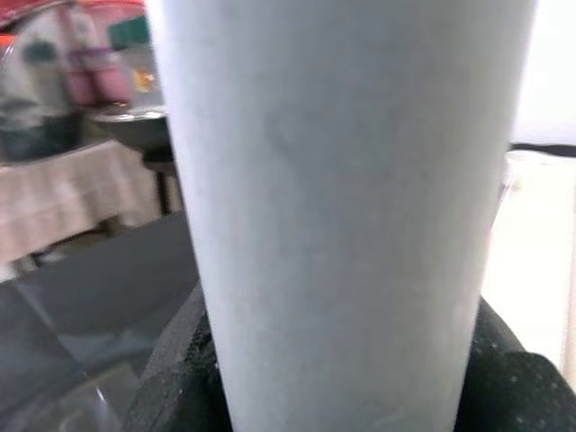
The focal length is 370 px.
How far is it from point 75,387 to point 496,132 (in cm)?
31.6

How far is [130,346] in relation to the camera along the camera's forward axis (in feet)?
0.959

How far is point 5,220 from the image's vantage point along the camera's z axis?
672 millimetres

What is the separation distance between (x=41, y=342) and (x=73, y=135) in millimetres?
596

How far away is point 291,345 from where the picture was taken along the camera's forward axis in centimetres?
5.6

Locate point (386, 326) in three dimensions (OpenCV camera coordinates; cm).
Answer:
(1.5, 1.7, 5.4)

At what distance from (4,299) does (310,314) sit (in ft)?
1.362

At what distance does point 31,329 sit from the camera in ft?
1.039

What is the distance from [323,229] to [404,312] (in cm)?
1.9

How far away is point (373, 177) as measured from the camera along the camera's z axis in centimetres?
4.5

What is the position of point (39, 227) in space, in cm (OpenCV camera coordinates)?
(-49.3, 2.8, 71.1)

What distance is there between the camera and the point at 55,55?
74.0 cm

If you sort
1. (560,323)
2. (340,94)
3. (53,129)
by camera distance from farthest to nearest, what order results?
(53,129) > (560,323) > (340,94)

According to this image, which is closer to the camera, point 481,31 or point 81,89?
point 481,31

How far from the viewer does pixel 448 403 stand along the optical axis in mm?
60

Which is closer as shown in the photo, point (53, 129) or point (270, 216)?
point (270, 216)

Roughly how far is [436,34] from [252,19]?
0.067ft

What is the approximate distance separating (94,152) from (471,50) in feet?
2.783

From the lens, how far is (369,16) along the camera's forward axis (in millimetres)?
39

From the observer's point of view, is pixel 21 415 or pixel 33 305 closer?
pixel 21 415

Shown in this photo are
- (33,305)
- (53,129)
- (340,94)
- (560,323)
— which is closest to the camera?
(340,94)

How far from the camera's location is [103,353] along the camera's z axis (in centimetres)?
28.9

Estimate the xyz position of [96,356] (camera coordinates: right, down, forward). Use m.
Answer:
(-0.153, 0.114, 0.286)
